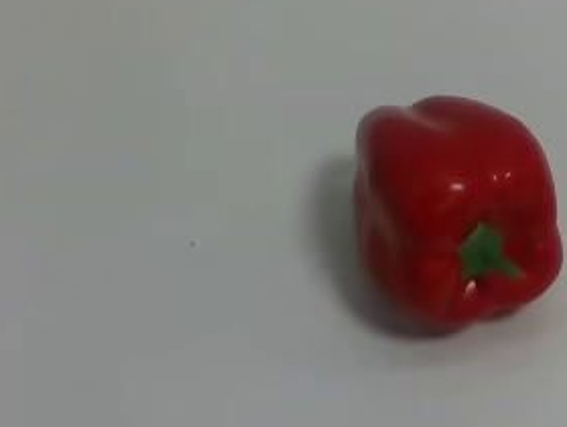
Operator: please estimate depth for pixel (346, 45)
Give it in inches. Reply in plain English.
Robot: Somewhere near 21.6 inches.
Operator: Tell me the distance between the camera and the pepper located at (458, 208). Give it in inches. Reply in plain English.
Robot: The depth is 16.1 inches.
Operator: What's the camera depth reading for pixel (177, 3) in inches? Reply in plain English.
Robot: Depth: 22.4 inches.
